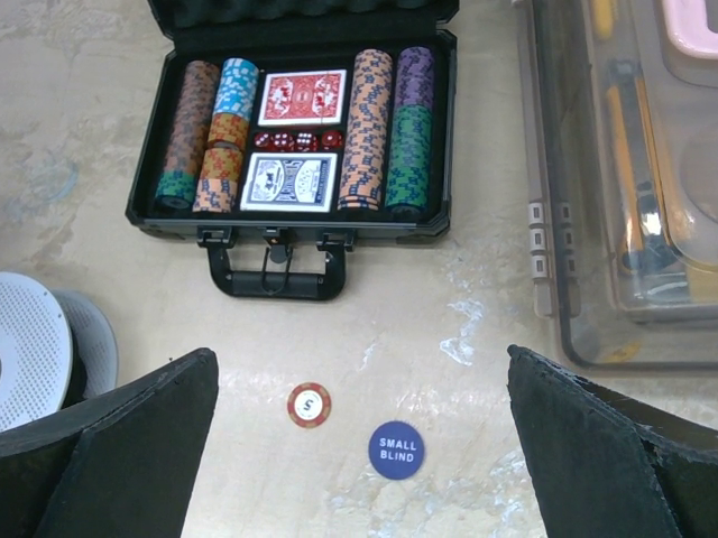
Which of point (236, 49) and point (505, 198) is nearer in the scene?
point (505, 198)

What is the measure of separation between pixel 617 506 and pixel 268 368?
1.336ft

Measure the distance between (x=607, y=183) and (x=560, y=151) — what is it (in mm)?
94

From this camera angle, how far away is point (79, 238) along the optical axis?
0.554 meters

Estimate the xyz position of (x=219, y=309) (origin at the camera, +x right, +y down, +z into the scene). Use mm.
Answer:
(-141, 41, 492)

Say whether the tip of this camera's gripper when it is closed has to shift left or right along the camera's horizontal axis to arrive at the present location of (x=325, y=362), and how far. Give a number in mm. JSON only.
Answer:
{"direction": "left", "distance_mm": 31}

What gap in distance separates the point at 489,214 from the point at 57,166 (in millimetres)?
513

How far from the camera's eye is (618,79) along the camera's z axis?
0.854 ft

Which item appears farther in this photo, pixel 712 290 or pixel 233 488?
pixel 233 488

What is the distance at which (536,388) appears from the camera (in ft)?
0.392

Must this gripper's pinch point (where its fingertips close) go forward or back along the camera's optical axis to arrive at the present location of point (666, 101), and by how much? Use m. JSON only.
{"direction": "forward", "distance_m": 0.097}

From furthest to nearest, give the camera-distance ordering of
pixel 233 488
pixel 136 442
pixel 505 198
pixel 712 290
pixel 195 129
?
1. pixel 195 129
2. pixel 505 198
3. pixel 233 488
4. pixel 712 290
5. pixel 136 442

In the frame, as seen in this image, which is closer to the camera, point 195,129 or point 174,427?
point 174,427

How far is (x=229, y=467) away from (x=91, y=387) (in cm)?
17.1

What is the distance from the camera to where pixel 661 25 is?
25.6 centimetres

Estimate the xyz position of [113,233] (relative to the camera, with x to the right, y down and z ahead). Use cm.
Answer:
(-27.4, -3.9, 54.7)

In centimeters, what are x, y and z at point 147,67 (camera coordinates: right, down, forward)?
(-26.6, -25.3, 61.5)

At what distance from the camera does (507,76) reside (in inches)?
19.96

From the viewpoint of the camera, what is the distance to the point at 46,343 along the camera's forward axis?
0.442 metres

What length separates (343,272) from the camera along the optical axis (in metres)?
0.452

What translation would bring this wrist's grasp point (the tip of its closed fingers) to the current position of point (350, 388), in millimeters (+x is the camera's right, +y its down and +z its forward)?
(-8, 80, 294)

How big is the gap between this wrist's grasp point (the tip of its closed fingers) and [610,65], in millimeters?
230

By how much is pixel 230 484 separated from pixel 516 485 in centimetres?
24.9

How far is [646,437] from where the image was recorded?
3.00 inches

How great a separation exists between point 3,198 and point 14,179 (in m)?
0.026

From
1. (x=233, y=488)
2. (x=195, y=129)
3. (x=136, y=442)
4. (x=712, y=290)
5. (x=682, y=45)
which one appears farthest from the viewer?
(x=195, y=129)

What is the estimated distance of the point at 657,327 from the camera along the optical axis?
23.6 cm
